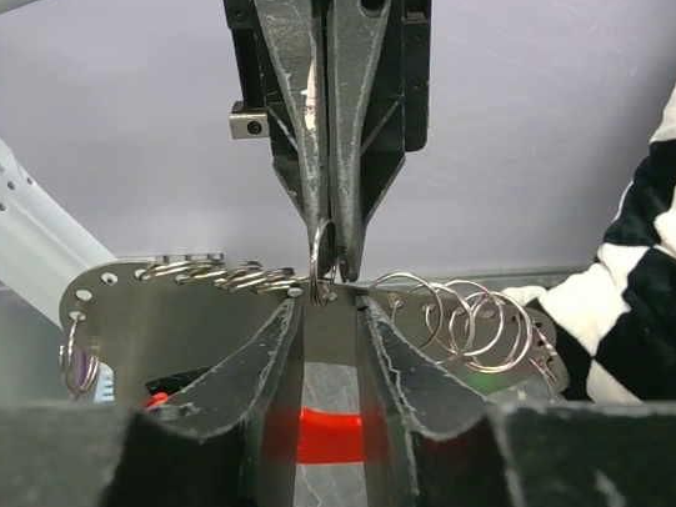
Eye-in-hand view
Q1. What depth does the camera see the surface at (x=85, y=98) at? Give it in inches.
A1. 24.0 in.

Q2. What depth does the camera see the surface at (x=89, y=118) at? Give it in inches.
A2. 24.5 in.

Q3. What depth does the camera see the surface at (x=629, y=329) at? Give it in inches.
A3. 20.0 in.

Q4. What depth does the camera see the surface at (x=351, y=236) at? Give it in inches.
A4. 5.9 in.

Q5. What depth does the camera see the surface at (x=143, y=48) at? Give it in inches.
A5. 23.2 in.

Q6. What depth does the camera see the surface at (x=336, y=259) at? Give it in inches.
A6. 6.0 in.

